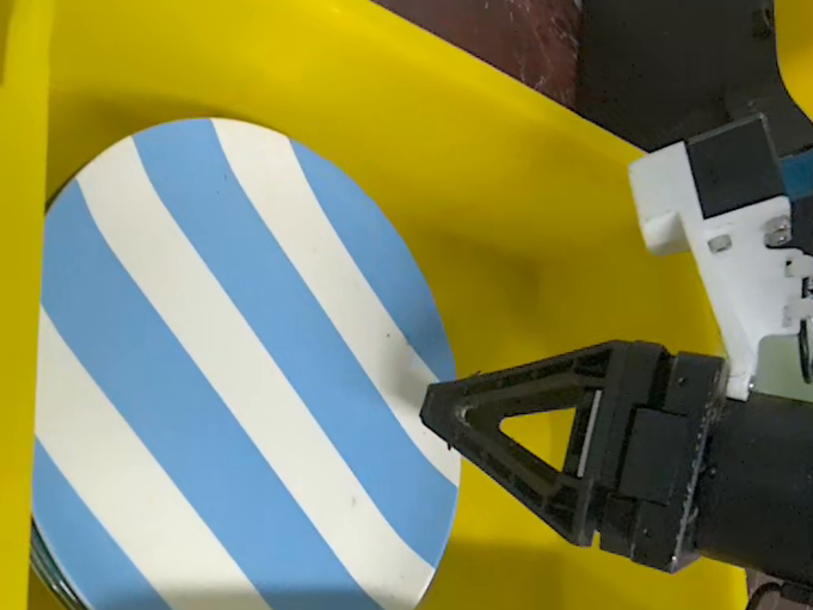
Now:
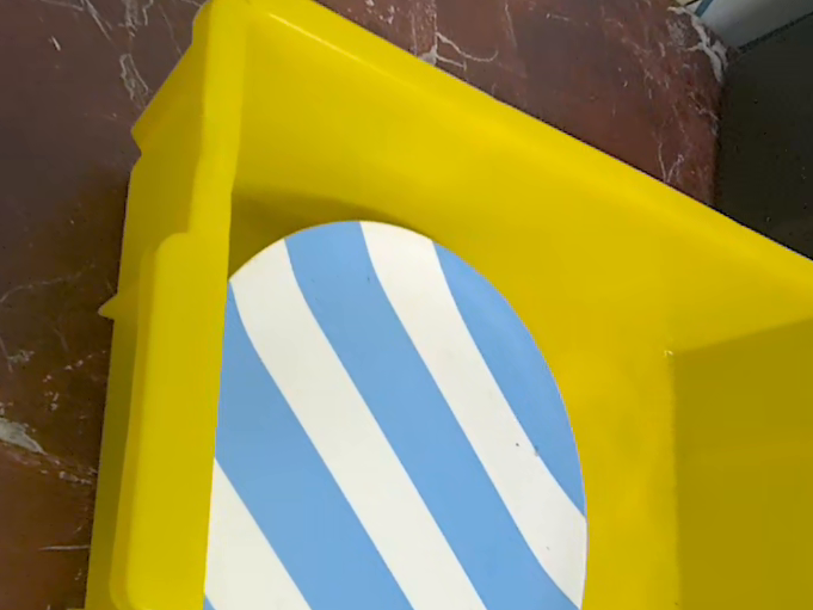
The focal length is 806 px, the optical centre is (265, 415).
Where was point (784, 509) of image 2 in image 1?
hidden
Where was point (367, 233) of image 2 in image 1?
[219, 129]
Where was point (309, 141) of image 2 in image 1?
[149, 26]
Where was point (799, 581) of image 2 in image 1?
hidden
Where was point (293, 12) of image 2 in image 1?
out of view
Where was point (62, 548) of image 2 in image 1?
out of view
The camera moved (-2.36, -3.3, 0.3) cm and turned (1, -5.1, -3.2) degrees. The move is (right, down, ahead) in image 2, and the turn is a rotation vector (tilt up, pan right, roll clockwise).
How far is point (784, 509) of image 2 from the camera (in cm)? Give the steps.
Match in image 1: hidden, so can't triangulate
Depth ≈ 40.4 cm
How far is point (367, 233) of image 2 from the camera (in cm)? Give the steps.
Match in image 1: (219, 129)
Lens distortion: small, but non-square pixels can throw off triangulation
Depth ≈ 30.7 cm
